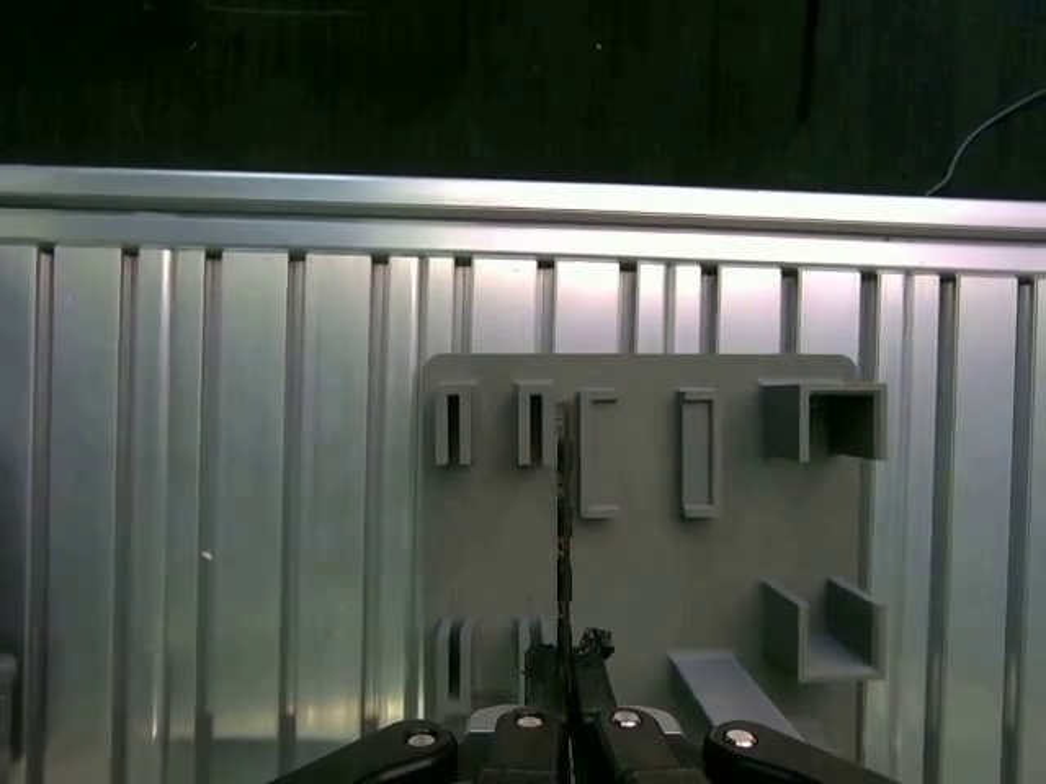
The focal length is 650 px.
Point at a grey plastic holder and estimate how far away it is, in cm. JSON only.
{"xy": [716, 547], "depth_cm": 30.6}
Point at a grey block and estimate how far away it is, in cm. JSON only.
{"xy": [837, 417], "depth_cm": 29.9}
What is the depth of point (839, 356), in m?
0.309
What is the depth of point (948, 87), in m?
1.155
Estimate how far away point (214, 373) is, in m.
0.306
